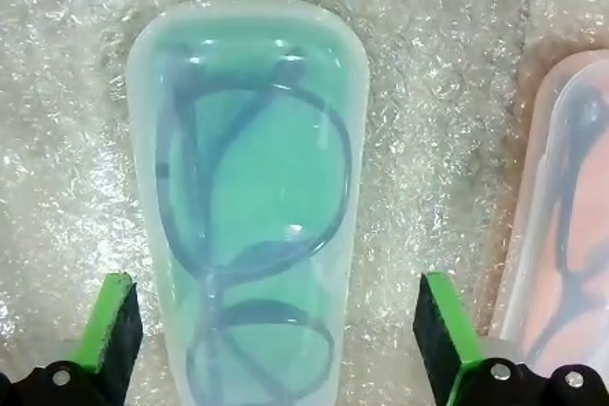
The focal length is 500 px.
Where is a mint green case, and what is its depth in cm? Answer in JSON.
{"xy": [247, 218], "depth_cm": 13.2}
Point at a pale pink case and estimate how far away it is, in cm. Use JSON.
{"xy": [601, 206], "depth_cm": 13.3}
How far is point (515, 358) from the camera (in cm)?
9.8
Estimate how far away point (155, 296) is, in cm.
17.5
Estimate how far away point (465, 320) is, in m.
0.112
